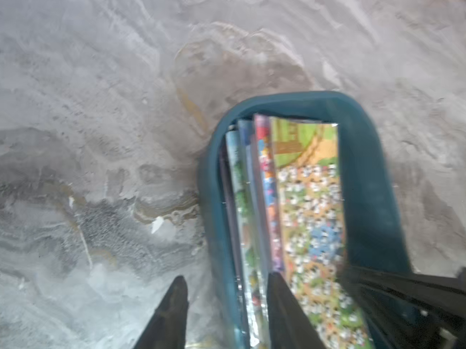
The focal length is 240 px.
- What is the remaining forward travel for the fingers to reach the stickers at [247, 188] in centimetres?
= 8.3
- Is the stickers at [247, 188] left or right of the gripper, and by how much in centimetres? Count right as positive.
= +1.4
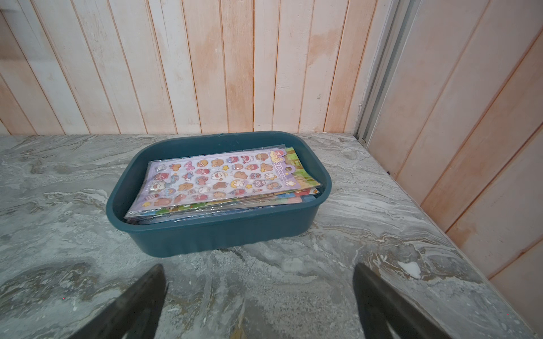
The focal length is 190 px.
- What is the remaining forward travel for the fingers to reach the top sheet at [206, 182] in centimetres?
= 15.3
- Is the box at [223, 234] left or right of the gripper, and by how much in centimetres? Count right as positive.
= -4.3
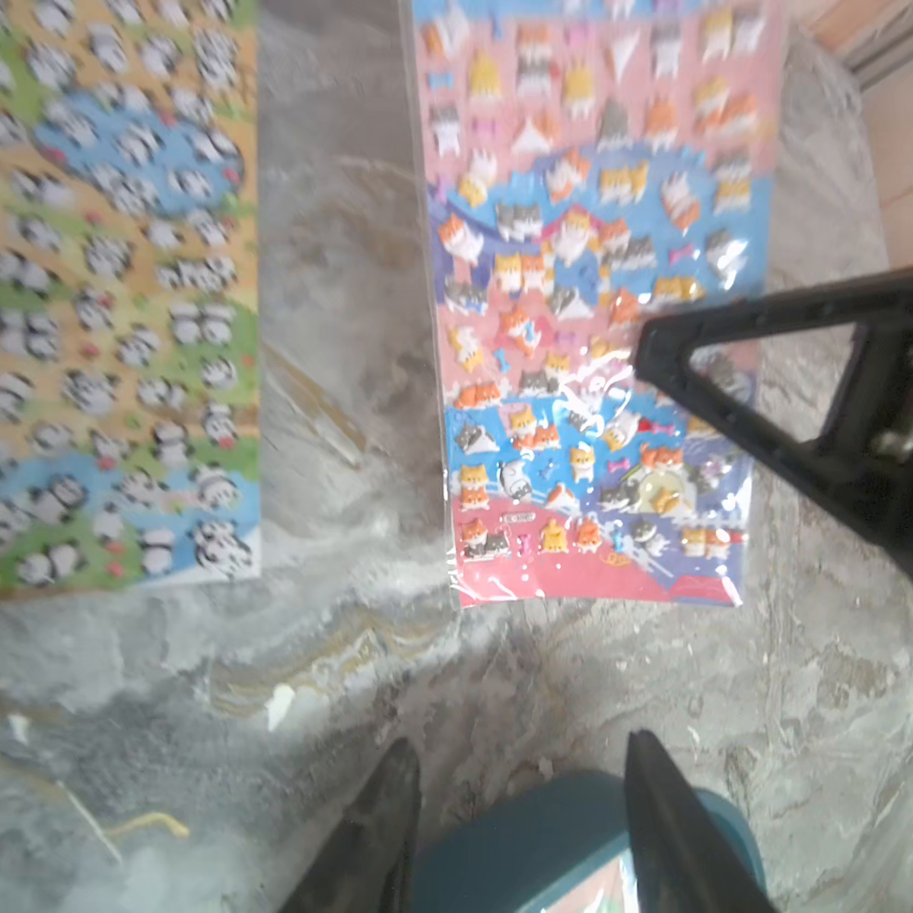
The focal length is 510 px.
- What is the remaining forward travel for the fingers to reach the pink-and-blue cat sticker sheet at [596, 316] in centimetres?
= 8.5
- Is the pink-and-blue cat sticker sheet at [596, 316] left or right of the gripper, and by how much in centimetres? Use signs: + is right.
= +2.0
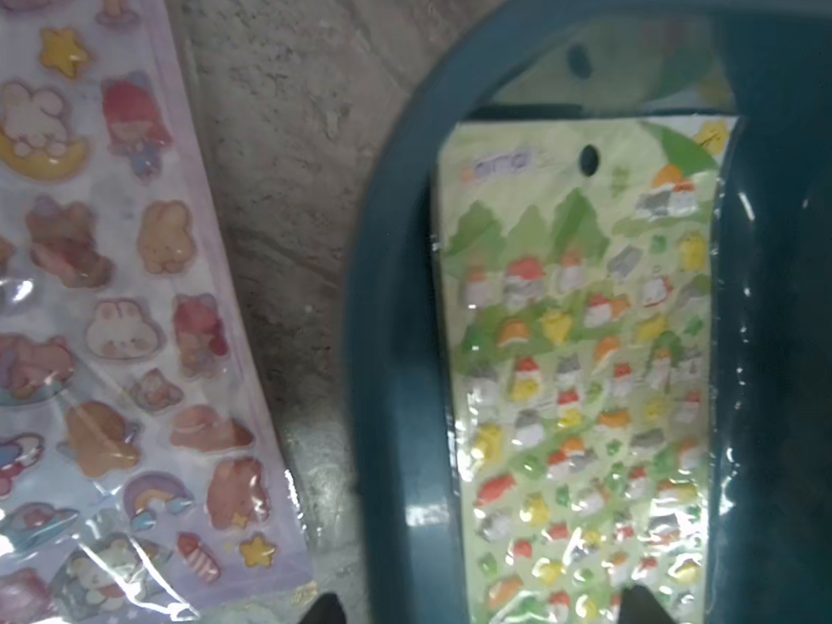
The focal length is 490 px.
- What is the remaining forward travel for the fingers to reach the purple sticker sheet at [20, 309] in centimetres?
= 3.6
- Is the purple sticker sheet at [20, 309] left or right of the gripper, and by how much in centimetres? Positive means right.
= -10.0
